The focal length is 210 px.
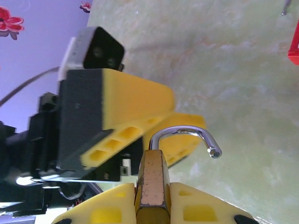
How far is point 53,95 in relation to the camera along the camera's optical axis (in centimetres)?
14.8

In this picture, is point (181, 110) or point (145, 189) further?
point (181, 110)

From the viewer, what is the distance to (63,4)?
698 mm

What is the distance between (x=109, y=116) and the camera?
0.099 metres

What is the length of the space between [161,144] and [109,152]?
5.0cm

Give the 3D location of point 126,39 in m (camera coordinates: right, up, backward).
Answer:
(-0.049, 0.151, -0.429)

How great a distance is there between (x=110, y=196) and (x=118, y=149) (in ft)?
0.134

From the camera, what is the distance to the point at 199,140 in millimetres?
159

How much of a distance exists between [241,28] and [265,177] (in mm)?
155

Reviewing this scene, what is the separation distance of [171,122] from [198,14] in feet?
0.623

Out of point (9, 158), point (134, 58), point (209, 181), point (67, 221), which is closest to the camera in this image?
point (67, 221)

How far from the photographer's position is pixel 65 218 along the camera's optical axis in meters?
0.065

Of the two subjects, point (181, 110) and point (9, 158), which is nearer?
point (9, 158)

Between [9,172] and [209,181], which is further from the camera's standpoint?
[209,181]

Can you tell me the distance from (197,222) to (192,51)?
246 millimetres

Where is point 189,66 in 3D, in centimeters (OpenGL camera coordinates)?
(5.3, 6.0, -27.4)

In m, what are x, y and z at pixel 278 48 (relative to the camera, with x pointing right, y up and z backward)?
(0.119, 0.059, -0.190)

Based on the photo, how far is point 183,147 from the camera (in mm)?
159

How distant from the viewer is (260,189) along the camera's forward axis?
0.180 meters

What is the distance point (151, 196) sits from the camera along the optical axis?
72 mm

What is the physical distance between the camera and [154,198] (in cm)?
7.1

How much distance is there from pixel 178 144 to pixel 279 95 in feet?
0.343

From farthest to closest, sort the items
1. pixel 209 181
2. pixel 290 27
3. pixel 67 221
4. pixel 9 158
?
pixel 209 181 → pixel 290 27 → pixel 9 158 → pixel 67 221
